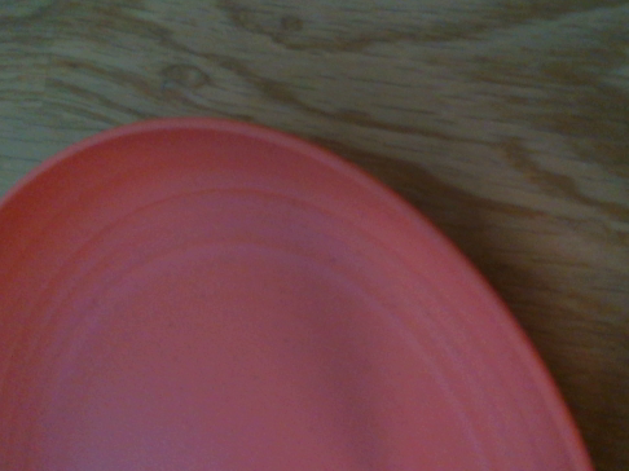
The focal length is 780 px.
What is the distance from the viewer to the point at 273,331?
0.185 meters

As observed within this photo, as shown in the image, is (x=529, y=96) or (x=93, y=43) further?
(x=93, y=43)

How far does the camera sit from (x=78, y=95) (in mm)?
223

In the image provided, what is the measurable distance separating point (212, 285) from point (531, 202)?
7.9 centimetres

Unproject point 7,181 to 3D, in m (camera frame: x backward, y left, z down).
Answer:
(-0.238, 0.092, -0.016)

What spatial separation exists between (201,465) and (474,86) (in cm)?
11.2

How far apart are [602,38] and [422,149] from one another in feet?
0.136

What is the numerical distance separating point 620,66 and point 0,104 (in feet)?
0.582

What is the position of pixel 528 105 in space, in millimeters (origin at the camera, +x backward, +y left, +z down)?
(-158, -43, -26)

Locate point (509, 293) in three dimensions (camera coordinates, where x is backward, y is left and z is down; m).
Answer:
(-0.160, -0.040, 0.012)

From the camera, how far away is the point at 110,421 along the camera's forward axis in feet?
0.682

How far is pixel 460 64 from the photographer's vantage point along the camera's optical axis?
0.166 metres

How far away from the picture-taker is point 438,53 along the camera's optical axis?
168mm

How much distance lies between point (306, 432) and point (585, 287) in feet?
0.232

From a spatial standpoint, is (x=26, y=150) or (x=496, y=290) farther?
(x=26, y=150)

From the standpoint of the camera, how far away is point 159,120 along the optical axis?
0.185 metres

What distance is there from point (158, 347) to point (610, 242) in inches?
4.43

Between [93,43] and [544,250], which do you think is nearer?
[544,250]

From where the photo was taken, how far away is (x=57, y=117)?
0.227 meters

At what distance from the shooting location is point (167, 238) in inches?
7.76

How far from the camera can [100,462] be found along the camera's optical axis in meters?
0.208
